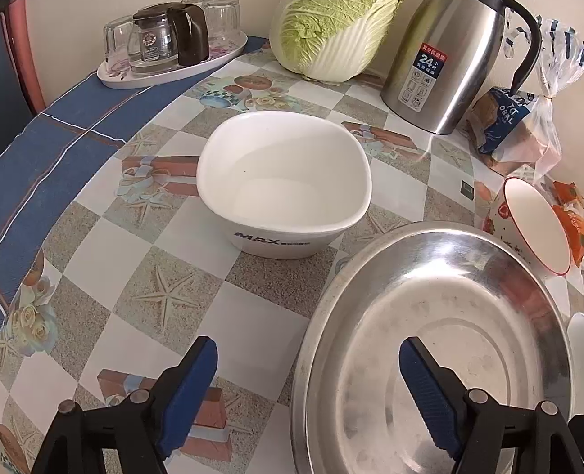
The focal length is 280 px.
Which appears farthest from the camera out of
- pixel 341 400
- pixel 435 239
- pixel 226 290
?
pixel 226 290

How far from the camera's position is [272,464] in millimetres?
127

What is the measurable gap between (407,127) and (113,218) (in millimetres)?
356

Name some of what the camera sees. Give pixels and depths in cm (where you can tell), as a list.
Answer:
- white square bowl [285, 192]: 23.4 cm
- cabbage [335, 17]
- wide steel basin [444, 359]

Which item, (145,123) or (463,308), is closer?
(463,308)

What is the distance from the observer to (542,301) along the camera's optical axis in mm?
147

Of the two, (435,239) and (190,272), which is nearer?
(435,239)

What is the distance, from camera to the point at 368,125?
309mm

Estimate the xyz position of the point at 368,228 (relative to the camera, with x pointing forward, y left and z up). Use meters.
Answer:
(0.228, -0.064, 0.008)

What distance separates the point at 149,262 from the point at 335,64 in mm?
312

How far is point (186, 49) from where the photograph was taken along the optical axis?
0.308 metres

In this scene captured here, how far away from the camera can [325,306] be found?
125 millimetres

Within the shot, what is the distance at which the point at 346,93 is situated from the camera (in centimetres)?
34.8

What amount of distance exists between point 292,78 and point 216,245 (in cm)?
28.1

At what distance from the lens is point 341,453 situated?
0.104 meters

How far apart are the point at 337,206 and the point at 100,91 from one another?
41.7 cm

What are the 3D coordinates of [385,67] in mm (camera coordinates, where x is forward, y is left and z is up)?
(400, -157, 305)

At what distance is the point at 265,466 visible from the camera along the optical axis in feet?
0.413
